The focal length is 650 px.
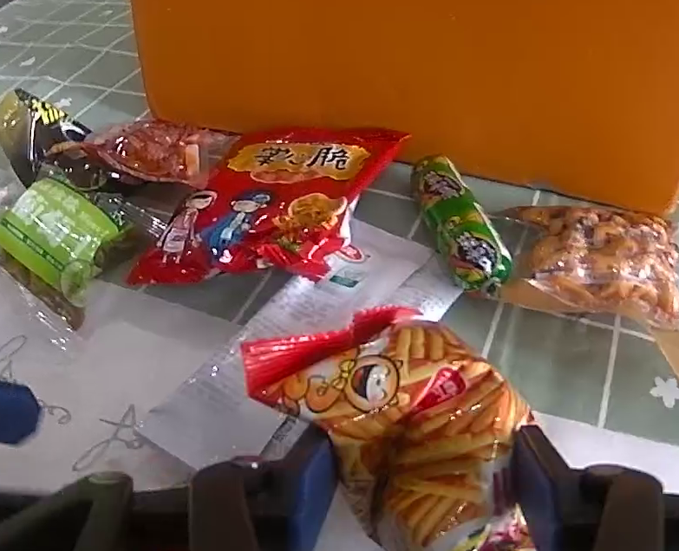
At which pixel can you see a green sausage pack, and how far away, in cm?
(459, 224), 24.7 cm

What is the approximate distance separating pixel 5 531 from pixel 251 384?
69mm

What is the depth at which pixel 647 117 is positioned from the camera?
0.249 metres

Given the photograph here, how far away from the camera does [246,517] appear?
8.0cm

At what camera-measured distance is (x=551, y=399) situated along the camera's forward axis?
214 mm

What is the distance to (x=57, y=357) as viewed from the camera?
0.785ft

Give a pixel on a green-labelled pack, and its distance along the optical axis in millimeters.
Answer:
(48, 238), 233 millimeters

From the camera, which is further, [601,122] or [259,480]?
[601,122]

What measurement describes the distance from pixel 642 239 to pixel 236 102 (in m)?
0.211

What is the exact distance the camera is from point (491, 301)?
248mm

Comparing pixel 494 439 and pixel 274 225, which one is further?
pixel 274 225

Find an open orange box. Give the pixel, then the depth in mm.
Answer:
(428, 46), 267 mm

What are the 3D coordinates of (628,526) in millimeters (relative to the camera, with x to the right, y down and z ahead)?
(36, 32, 73)

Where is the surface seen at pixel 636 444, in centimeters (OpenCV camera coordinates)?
(9.9, 5.8, 19.8)

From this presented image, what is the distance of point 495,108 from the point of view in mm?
276

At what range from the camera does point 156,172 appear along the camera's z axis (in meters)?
0.271

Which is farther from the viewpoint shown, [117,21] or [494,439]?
[117,21]

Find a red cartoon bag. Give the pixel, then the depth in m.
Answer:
(264, 212), 0.249 m

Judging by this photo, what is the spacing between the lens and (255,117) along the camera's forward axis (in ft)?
1.089

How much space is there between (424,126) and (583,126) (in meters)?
0.074

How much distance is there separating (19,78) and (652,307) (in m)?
0.446
